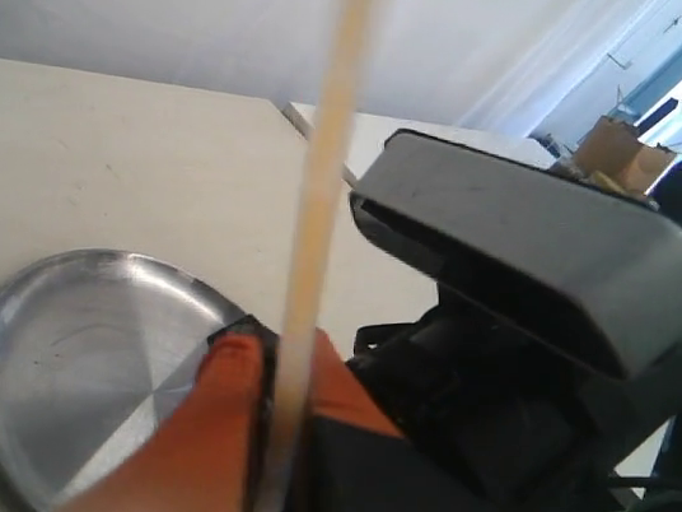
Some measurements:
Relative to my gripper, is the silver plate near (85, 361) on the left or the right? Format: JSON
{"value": "left"}
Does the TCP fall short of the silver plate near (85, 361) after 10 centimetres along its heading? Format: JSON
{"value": true}
